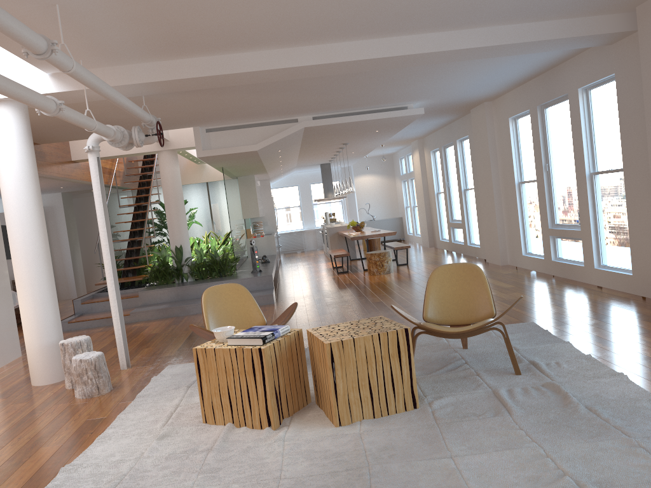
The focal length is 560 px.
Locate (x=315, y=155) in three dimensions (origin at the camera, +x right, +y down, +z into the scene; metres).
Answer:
(-0.24, -2.03, 13.00)

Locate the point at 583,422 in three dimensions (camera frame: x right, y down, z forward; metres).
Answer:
(1.39, 0.96, 3.03)

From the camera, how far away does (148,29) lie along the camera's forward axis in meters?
4.22

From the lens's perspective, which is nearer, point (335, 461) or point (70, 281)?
point (335, 461)

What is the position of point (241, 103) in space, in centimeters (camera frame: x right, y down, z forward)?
(-103, -172, 689)

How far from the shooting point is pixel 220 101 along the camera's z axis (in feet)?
21.9

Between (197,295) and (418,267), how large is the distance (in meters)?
4.08

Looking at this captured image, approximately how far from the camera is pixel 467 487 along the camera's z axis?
98.2 inches

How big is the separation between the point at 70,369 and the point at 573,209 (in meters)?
6.05

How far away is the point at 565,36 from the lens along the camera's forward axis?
17.4ft

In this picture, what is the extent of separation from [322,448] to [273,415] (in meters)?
0.46

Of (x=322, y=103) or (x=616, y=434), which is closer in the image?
(x=616, y=434)

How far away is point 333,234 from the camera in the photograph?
13.5 metres

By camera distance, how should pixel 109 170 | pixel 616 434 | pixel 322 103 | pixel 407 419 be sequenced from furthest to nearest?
pixel 109 170
pixel 322 103
pixel 407 419
pixel 616 434

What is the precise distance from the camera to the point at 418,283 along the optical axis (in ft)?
28.1

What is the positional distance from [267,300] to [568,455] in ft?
19.6

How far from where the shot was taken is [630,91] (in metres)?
5.64

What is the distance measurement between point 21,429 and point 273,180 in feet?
42.7

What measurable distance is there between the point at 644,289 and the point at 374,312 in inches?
114

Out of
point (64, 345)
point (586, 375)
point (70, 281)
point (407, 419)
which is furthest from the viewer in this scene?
point (70, 281)

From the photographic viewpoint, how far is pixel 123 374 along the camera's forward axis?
17.3ft

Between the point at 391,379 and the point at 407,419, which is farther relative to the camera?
the point at 391,379

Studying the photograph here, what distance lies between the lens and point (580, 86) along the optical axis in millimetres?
6525
